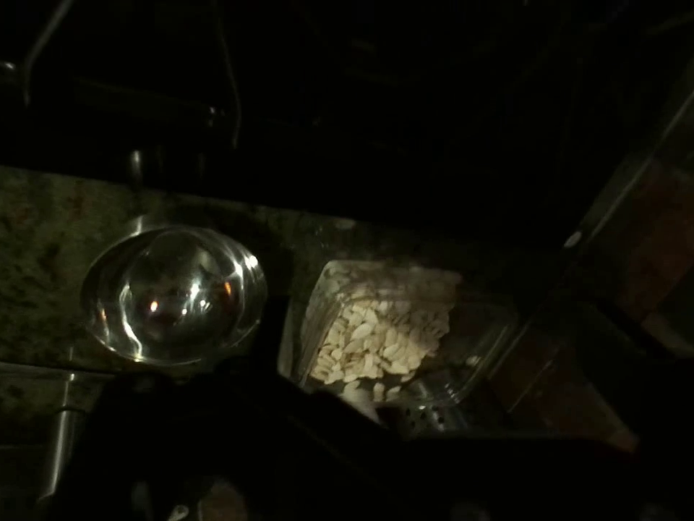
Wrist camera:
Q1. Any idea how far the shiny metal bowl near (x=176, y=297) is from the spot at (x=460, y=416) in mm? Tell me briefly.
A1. About 327 mm.

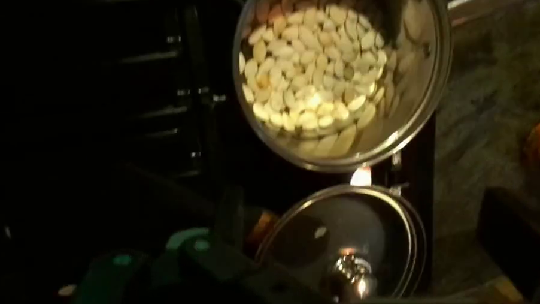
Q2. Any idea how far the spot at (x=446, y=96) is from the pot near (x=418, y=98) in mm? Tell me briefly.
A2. About 168 mm.

